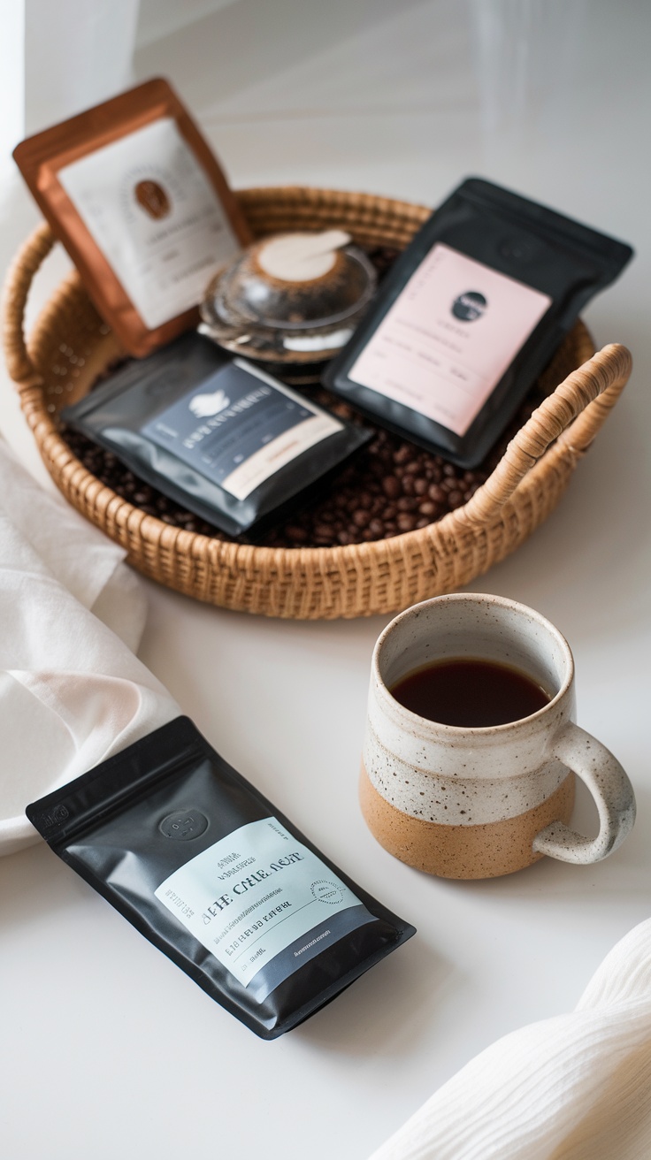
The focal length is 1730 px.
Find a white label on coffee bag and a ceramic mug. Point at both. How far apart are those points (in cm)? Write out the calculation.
White label on coffee bag: at (263, 904), depth ~ 67.2 cm
Ceramic mug: at (483, 766), depth ~ 65.7 cm
Difference across the image ~ 10.1 cm
Depth difference = 67.2 - 65.7 = 1.5 cm
Distance = sqrt(difference across the image**2 + depth difference**2) = sqrt(10.1**2 + 1.5**2) = 10.2 cm
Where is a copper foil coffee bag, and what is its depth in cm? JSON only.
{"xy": [137, 209], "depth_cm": 94.9}
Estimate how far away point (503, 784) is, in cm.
66.4
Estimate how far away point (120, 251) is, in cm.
94.1
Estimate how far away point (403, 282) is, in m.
0.905
